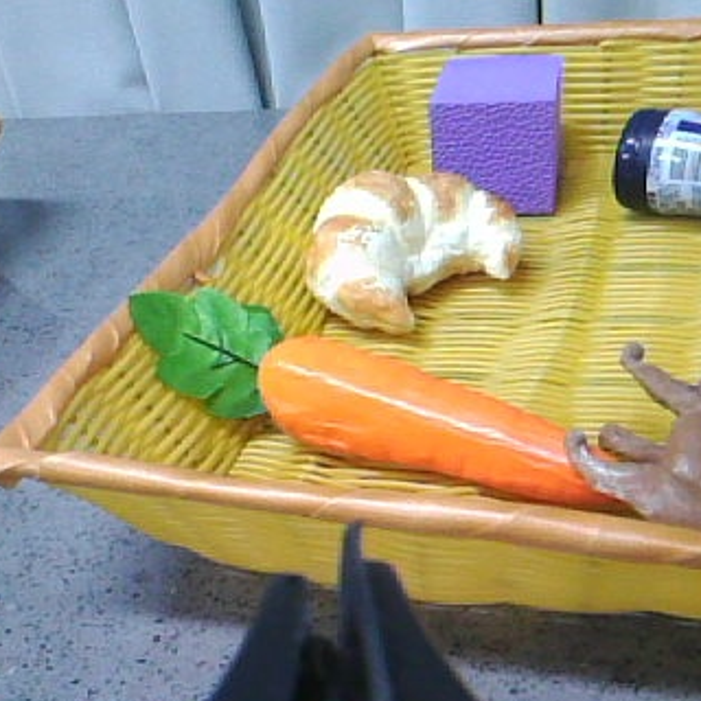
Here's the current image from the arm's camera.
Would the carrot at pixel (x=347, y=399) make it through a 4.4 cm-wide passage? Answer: yes
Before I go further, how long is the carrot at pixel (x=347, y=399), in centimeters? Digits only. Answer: 11.8
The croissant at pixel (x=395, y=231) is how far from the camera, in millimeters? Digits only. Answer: 468
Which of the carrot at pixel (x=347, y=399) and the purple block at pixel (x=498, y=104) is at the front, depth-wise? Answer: carrot
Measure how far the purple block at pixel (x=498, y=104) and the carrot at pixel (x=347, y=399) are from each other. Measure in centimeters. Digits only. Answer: 20.0
